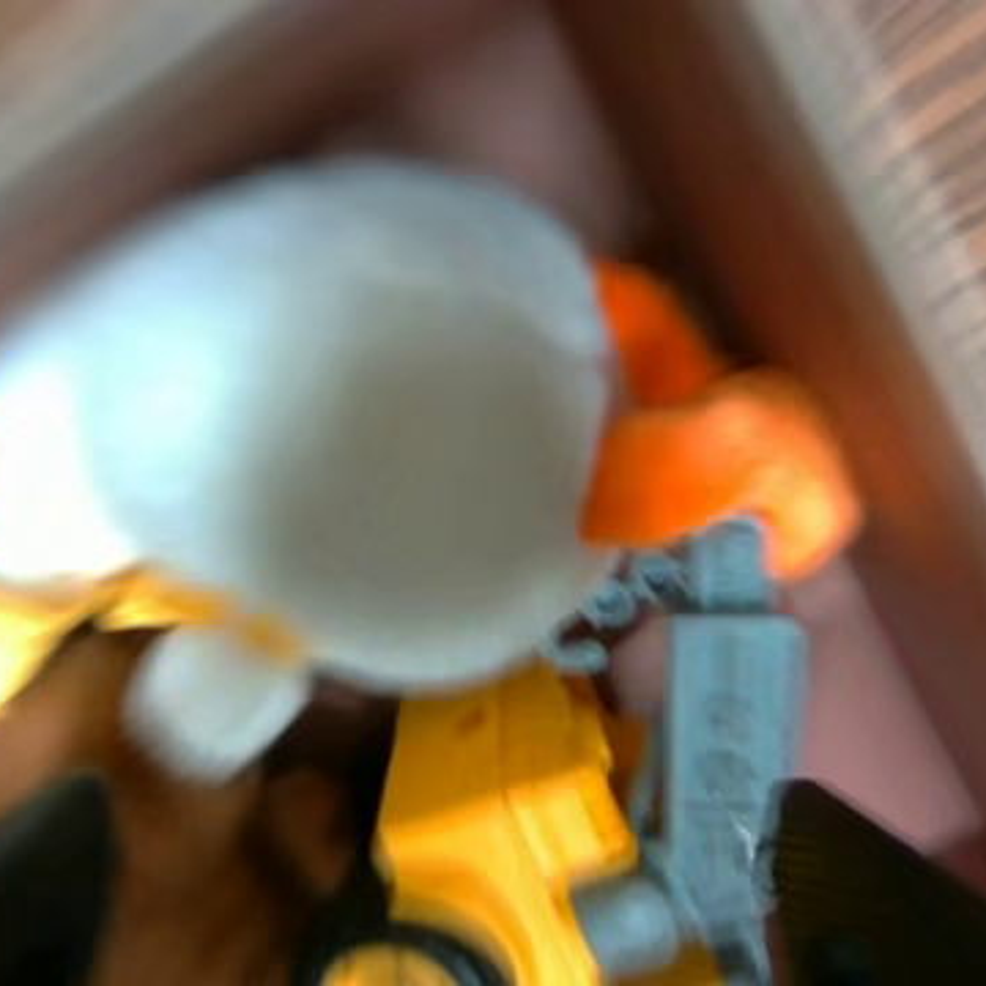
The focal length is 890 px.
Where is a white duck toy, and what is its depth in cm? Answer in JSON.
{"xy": [308, 447], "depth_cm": 10.7}
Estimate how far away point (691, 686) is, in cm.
12.3
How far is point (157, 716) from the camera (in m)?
0.114
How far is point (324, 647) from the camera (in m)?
0.112
